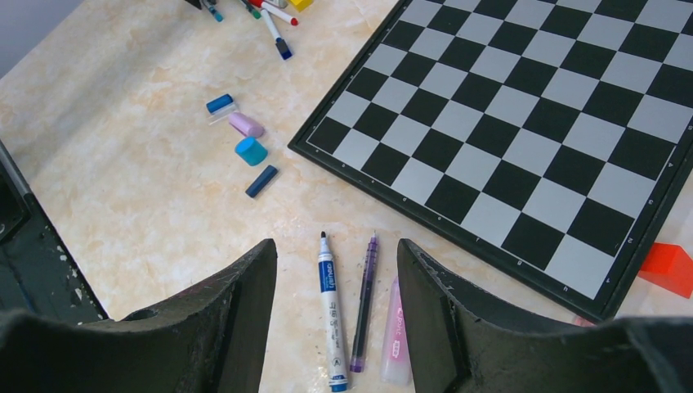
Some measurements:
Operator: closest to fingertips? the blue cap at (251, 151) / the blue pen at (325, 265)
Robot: blue pen
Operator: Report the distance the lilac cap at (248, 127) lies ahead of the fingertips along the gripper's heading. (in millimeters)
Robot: 242
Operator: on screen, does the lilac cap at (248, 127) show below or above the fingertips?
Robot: above
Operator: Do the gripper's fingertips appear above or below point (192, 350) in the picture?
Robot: above
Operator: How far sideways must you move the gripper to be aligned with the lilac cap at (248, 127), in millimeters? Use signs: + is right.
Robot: -107
